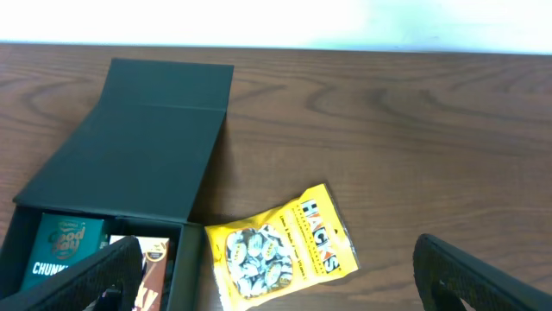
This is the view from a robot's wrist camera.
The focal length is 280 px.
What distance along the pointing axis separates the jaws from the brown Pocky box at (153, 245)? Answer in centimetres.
19.0
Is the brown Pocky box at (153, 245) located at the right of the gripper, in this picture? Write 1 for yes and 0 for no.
0
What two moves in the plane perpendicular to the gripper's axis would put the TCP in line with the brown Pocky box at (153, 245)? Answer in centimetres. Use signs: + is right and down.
[-14.7, 17.2]
